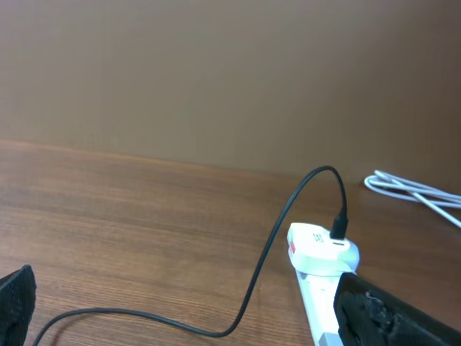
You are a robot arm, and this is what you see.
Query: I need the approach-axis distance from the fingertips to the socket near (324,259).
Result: 18.8 cm
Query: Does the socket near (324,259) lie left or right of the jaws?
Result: Right
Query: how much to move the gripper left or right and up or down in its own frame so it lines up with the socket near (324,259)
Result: Right: 14.3 cm, down: 14.8 cm
